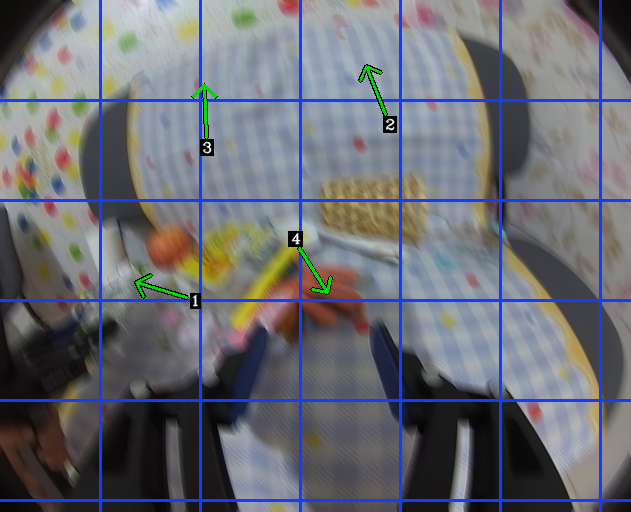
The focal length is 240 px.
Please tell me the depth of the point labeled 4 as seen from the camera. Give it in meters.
Approx. 0.210 m
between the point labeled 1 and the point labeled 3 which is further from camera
The point labeled 3
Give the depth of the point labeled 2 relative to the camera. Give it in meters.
Approx. 0.249 m
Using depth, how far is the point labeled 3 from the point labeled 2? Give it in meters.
Approx. 0.235 m
